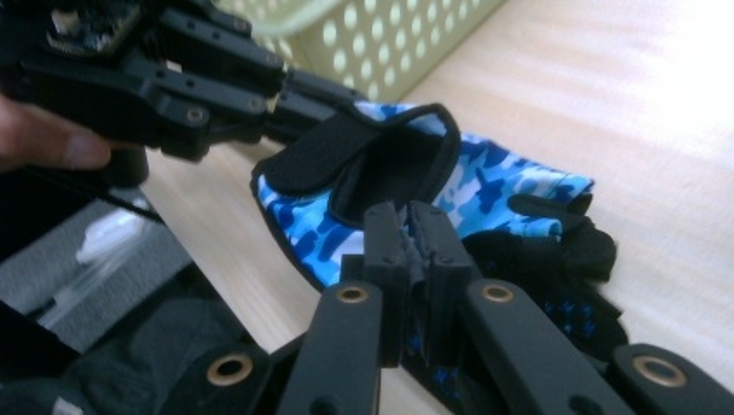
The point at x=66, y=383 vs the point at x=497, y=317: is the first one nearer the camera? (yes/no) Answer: no
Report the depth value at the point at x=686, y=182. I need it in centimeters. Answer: 15.9 centimeters
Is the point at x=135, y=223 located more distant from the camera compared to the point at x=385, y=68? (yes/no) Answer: yes
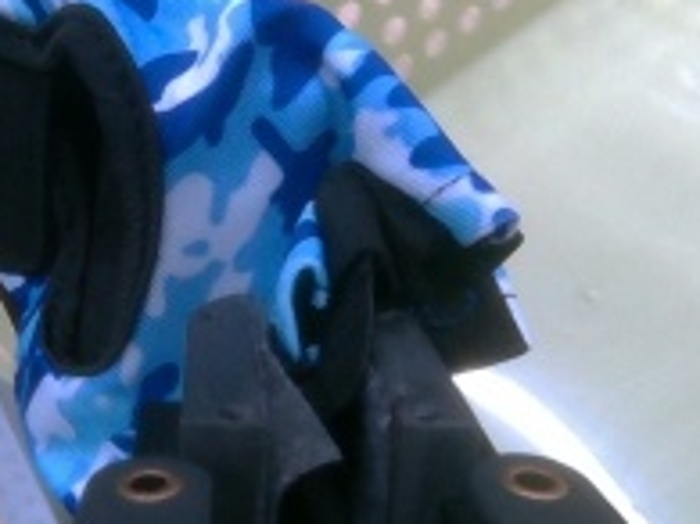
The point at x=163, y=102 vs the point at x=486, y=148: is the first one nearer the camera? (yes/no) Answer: yes
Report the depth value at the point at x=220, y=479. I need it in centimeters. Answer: 7.2 centimeters
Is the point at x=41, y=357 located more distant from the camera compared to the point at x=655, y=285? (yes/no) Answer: no
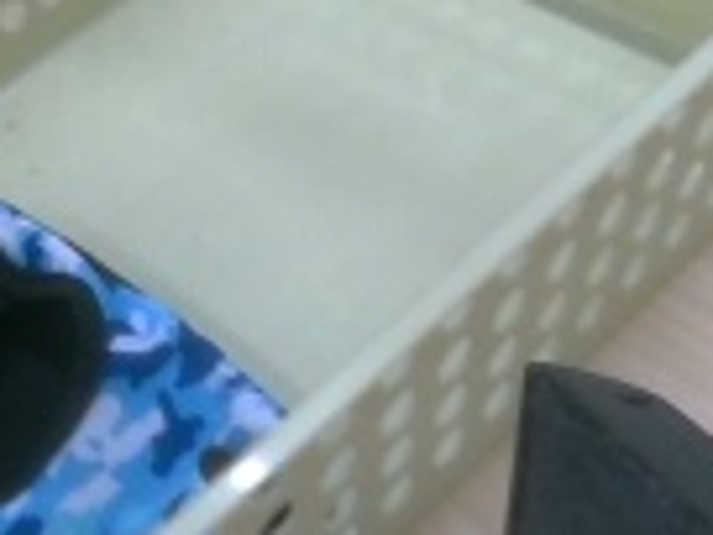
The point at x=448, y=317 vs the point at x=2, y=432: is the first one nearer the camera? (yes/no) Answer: yes
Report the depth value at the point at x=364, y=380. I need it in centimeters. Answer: 17.4 centimeters
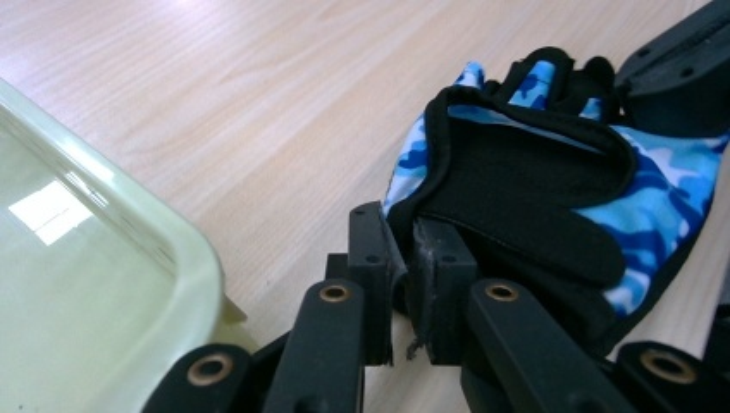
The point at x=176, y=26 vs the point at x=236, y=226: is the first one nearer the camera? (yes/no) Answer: no
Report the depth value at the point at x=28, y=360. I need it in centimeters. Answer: 13.9 centimeters
